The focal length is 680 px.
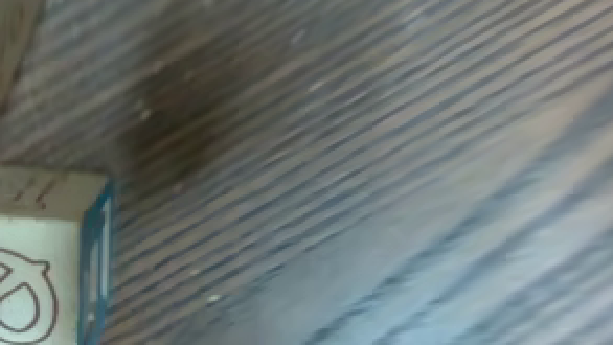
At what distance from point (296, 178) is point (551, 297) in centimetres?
6.1

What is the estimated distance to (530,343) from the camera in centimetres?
15.2

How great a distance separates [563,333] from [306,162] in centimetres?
6.8

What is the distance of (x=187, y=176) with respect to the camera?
0.445 feet

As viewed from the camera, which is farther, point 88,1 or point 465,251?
point 465,251

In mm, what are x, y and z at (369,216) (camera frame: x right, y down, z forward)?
(12, 9, 141)

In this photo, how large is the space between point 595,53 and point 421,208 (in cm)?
4.5

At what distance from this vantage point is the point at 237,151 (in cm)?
13.5

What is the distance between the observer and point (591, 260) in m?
0.148

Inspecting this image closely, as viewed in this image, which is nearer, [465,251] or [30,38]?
[30,38]

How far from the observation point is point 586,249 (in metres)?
0.147

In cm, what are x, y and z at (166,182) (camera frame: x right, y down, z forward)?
(-2.8, 0.2, 13.5)

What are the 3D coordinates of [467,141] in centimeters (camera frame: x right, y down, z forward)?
(3.2, -0.6, 13.9)

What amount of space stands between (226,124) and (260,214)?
0.78 inches

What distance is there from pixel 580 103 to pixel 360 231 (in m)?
0.050

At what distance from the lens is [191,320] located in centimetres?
14.4

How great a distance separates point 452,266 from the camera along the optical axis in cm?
14.6

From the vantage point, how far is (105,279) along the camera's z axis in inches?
5.25

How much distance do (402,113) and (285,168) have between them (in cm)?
2.5

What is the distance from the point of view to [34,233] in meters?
0.105
